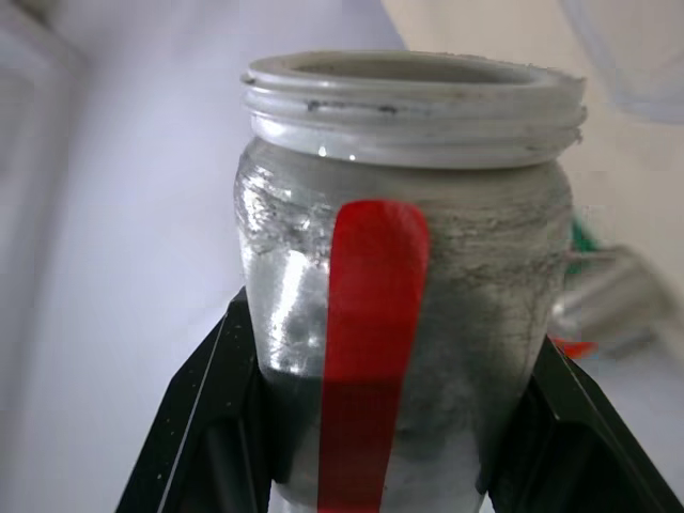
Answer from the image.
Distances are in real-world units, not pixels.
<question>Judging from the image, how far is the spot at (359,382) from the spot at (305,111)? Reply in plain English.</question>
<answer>Going straight from the spot at (359,382) to the spot at (305,111) covers 3.6cm.</answer>
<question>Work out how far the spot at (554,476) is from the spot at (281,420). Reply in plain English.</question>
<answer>The real-world distance between the spot at (554,476) and the spot at (281,420) is approximately 4.1cm.</answer>
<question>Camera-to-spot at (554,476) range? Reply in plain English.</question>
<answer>The spot at (554,476) has a depth from the camera of 6.0cm.</answer>
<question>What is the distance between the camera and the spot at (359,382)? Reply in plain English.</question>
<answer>The spot at (359,382) appears at a camera distance of 5.6cm.</answer>
